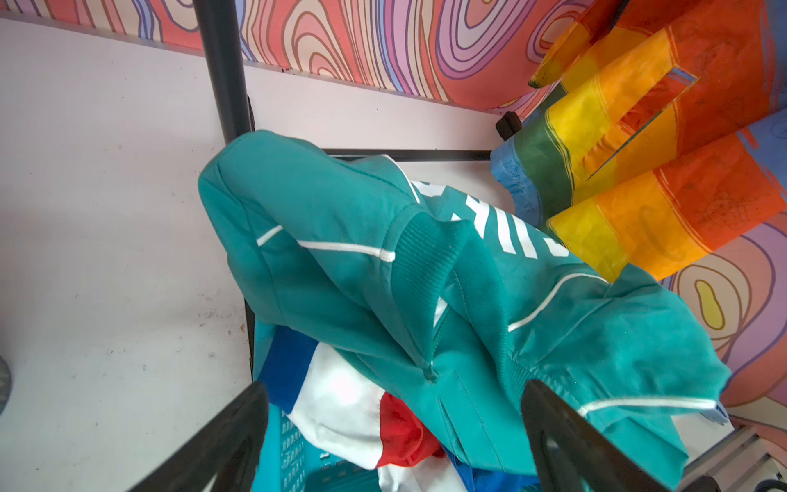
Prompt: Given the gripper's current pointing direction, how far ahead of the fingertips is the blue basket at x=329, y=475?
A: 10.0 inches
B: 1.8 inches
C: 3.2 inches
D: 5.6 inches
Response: C

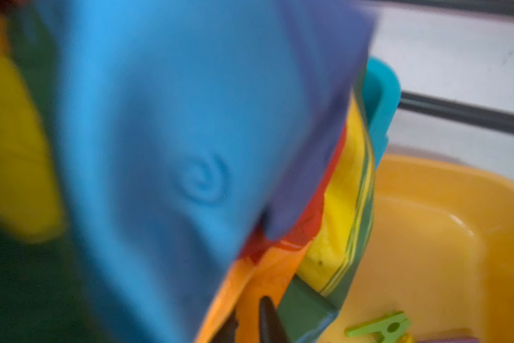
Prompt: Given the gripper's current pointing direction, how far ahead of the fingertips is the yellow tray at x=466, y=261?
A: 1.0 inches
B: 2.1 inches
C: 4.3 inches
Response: C

